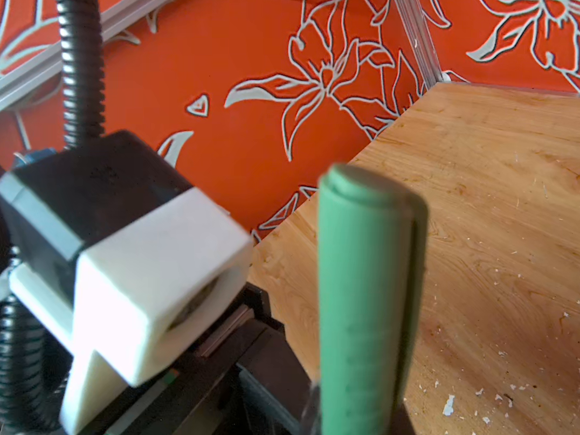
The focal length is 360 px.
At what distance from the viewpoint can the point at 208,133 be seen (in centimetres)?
70.7

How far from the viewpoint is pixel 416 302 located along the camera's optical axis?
0.05m

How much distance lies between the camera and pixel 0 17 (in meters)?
0.56

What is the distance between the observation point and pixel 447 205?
0.53 metres

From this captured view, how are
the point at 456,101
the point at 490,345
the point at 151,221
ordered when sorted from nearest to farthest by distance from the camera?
the point at 151,221
the point at 490,345
the point at 456,101

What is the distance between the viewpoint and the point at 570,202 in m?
0.41

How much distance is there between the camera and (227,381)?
146mm

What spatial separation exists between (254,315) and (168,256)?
0.312 feet

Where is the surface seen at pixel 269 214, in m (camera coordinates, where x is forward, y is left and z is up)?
(0.806, 0.037, 0.007)

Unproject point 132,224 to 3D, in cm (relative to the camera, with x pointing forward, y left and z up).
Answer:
(8.0, 3.1, -0.1)

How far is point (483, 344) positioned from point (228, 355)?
32.7 centimetres

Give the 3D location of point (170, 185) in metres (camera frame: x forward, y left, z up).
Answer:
(0.090, 0.026, 0.007)

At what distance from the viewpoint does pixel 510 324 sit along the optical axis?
36.2cm

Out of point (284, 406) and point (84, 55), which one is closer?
point (84, 55)

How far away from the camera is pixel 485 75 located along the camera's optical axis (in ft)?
2.29

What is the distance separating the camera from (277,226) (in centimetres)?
81.7

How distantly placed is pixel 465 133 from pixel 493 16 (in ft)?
0.70

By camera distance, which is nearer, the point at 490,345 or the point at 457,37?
the point at 490,345

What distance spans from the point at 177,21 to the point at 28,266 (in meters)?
0.64

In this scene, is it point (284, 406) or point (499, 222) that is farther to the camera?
point (499, 222)

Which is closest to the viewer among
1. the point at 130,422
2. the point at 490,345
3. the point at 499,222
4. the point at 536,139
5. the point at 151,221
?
the point at 151,221

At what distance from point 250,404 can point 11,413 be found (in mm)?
80
